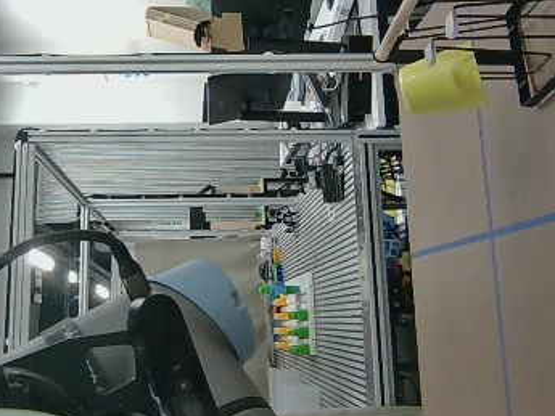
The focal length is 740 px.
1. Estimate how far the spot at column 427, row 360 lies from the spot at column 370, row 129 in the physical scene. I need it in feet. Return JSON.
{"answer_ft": 3.2}
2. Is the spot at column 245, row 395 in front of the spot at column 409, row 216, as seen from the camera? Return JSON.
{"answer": true}
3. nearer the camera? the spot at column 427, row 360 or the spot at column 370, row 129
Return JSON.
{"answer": "spot at column 427, row 360"}
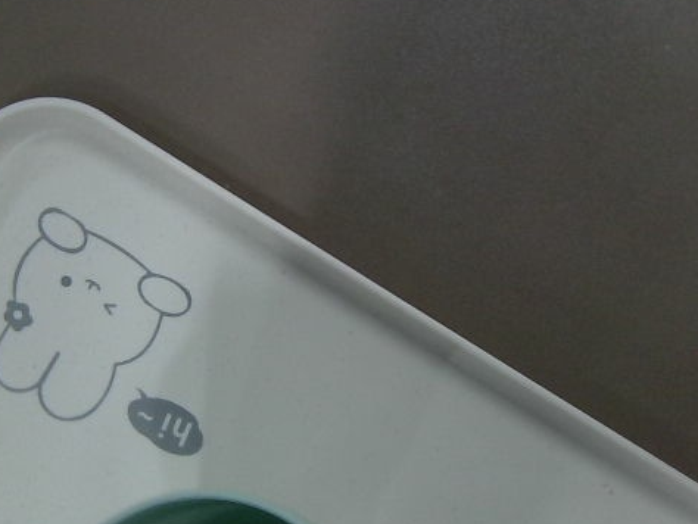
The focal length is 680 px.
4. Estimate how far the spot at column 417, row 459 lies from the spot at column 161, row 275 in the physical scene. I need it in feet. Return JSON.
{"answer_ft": 0.4}
